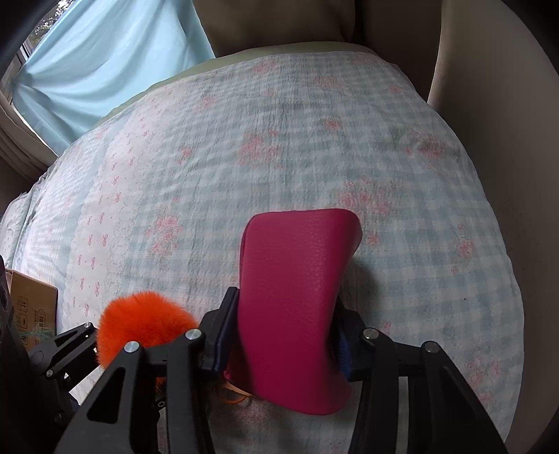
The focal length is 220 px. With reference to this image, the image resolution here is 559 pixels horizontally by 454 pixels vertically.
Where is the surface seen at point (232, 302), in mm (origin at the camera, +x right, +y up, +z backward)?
(-24, -32, -103)

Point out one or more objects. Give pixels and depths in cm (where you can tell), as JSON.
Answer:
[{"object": "magenta leather pouch", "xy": [297, 297], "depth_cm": 8.9}, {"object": "bed", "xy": [314, 139], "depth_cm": 18.6}, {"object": "cardboard box", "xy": [33, 307]}, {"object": "light blue curtain", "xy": [104, 63]}]

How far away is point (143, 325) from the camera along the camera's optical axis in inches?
3.86

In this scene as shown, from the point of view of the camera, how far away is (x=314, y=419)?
0.100 m

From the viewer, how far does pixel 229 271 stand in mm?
153

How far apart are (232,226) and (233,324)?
0.296 ft

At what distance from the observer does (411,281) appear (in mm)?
122

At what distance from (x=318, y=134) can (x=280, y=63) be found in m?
0.216

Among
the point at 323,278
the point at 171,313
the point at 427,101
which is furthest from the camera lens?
the point at 427,101

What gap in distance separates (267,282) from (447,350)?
12.9 cm

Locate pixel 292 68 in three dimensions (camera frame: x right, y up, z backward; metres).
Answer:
(0.020, 0.265, -0.255)

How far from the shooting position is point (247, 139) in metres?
0.204

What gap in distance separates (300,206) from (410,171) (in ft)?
0.340

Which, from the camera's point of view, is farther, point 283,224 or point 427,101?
point 427,101

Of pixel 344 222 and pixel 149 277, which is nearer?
pixel 344 222

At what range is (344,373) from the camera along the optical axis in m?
0.069

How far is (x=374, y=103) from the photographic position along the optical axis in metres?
0.195

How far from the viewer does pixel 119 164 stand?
25.7 centimetres
